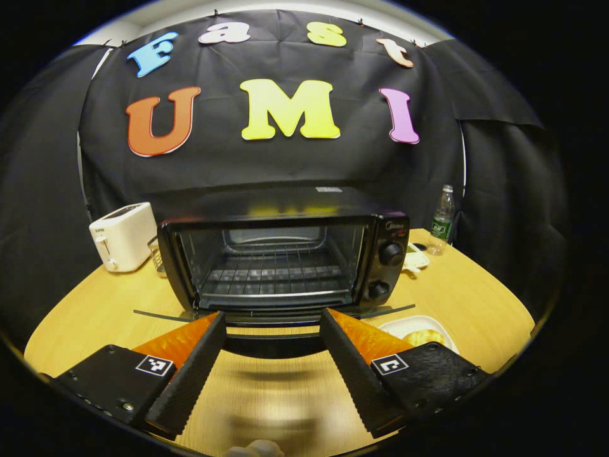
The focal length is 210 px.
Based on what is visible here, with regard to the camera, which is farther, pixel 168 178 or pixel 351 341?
pixel 168 178

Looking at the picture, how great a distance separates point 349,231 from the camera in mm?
312

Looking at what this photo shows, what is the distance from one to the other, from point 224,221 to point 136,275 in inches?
14.90

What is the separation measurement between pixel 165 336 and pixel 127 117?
840mm

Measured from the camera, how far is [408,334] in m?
0.249

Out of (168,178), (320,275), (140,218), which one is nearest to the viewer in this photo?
(320,275)

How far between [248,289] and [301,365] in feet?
0.536

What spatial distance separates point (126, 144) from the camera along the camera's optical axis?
44.9 centimetres

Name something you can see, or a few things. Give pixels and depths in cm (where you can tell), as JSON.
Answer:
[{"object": "round wooden table", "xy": [462, 292]}, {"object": "white toaster", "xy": [122, 236], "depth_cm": 32.9}, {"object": "black electric oven", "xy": [284, 254], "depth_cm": 42.6}]

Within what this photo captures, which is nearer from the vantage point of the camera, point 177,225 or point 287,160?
point 177,225

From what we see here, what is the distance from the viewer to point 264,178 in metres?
0.618

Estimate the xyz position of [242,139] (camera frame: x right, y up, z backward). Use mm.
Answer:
(-187, 325, -565)

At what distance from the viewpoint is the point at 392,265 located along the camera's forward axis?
25.5 centimetres

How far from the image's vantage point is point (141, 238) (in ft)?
1.344

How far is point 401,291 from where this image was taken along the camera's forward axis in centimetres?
35.9

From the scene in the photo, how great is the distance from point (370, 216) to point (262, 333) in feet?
0.811

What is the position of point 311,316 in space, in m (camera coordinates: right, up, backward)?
(0.014, -0.155, -0.289)

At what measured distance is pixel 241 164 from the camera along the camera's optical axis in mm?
588
